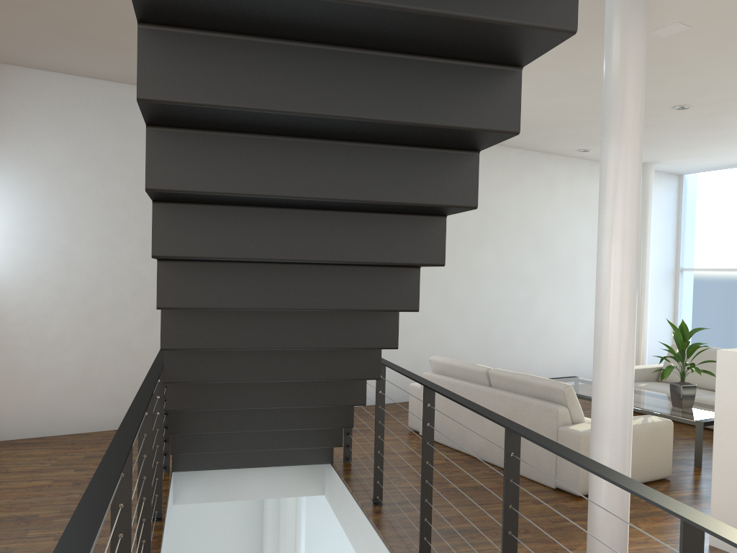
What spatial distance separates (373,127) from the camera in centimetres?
158

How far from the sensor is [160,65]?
140 cm

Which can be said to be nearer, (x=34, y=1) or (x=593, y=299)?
(x=34, y=1)

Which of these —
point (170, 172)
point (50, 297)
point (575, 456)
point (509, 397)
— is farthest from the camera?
point (50, 297)

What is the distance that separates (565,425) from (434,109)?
93.5 inches

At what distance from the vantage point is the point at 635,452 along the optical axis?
3.48 meters

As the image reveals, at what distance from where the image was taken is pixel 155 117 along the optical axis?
153 cm

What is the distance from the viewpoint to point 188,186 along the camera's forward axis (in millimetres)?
1656

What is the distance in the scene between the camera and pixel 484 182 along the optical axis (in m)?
6.07

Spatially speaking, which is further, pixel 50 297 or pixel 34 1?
pixel 50 297

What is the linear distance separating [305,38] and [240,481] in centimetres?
307

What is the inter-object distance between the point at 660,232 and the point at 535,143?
242cm

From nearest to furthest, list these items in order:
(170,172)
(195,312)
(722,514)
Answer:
1. (170,172)
2. (195,312)
3. (722,514)

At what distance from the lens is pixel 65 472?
3.50 meters

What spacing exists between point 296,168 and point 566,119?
3.93 m

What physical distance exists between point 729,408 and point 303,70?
2285 mm

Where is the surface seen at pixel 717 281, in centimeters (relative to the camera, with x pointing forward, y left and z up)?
(725, -396, 13)

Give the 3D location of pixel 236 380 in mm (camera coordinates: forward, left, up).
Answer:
(2669, 552, -365)

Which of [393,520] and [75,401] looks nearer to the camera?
[393,520]

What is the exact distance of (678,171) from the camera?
7.37 metres

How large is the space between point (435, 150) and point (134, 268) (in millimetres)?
3243

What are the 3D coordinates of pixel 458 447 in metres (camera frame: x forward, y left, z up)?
(4.12, -0.58, -1.00)

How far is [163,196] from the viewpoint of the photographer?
5.70ft
